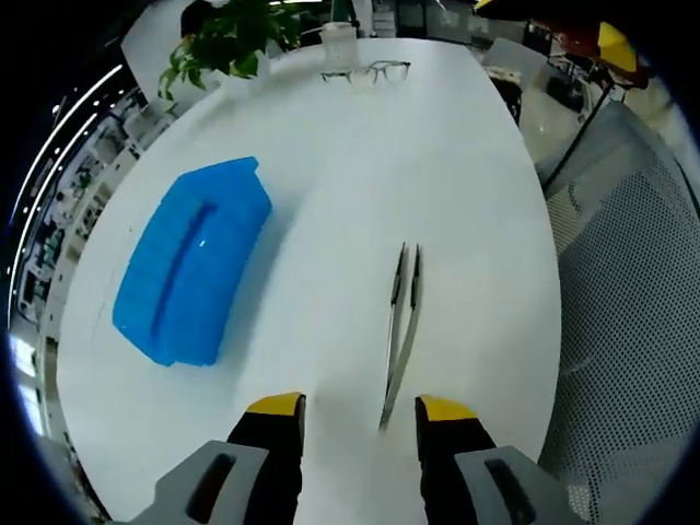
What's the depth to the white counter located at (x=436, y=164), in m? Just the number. 0.20
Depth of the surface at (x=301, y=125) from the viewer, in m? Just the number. 0.25
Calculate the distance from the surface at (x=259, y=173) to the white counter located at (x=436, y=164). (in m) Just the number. 0.19
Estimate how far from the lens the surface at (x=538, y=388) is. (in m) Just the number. 0.11
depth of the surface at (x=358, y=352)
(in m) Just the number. 0.14
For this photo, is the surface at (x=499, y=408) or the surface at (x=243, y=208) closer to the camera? surface at (x=499, y=408)
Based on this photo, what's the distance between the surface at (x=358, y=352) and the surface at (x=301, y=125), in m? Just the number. 0.30
